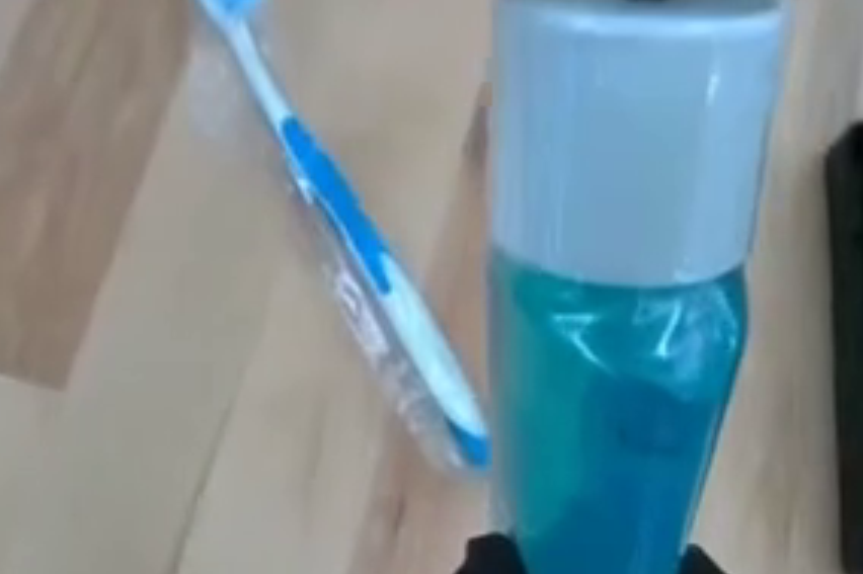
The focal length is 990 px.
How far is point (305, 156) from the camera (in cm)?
28.8
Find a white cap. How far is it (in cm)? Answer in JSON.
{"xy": [633, 53], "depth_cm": 6.5}
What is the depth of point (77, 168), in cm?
27.8
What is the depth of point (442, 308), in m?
0.296
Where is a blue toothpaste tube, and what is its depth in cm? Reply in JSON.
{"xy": [591, 381], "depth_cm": 7.7}
